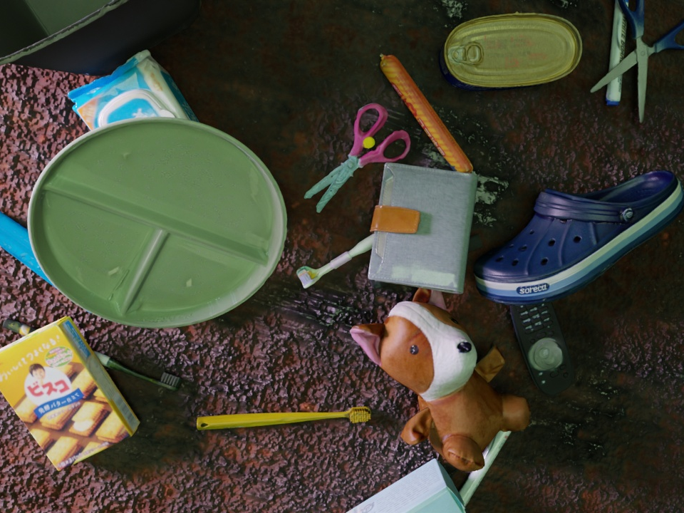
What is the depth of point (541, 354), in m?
0.74
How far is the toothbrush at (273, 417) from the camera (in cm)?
72.5
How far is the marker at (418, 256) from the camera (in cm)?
72.6
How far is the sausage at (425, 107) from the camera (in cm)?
70.6
